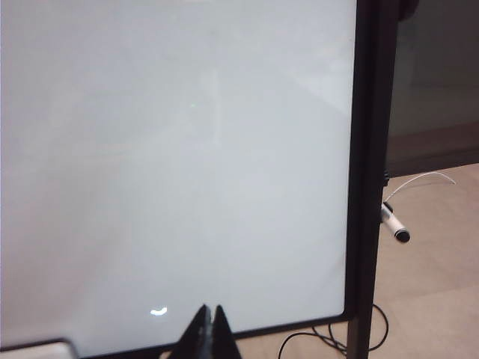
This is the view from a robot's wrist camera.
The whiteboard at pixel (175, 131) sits 29.2 centimeters from the gripper's fingertips.
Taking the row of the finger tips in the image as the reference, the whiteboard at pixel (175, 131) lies above it.
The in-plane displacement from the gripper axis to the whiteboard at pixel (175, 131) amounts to 7.1 centimeters to the left and 6.7 centimeters down.
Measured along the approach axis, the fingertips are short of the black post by 30.1 centimeters.
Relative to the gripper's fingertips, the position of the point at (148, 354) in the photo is lower.
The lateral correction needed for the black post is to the right.
